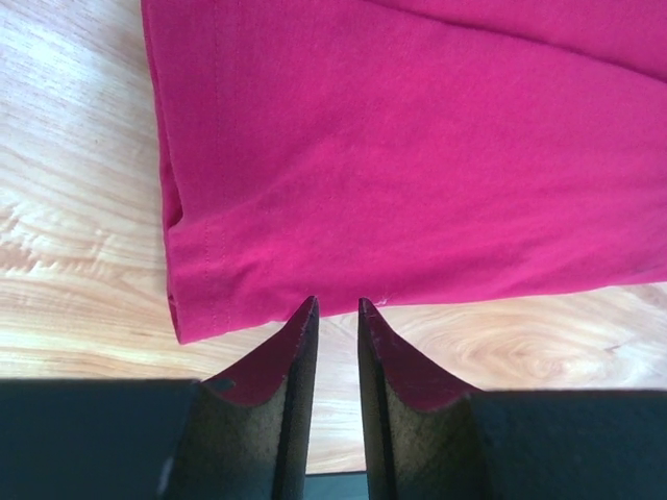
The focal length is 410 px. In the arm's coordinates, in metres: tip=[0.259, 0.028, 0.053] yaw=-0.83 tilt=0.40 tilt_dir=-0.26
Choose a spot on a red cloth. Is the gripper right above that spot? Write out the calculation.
Red cloth: at (401, 151)
Going straight down, the gripper lands at: (305, 242)
Gap right in the image ≈ 0.044 m
Gap up in the image ≈ 0.037 m
Image right, in the arm's axes = (cos(yaw), sin(yaw)) = (cos(-0.83), sin(-0.83)) = (0.675, -0.738)
Image up, in the arm's axes = (-sin(yaw), cos(yaw)) = (0.738, 0.675)
Move = gap right × image right + gap up × image up = 0.044 × (0.675, -0.738) + 0.037 × (0.738, 0.675) = (0.057, -0.007) m
Target = tip + move = (0.259, 0.028) + (0.057, -0.007) = (0.316, 0.021) m
Length of the move = √(0.057² + (-0.007)²) = 0.057 m
Lined up (within 0.02 m)? 0.057 ≥ 0.02, so no
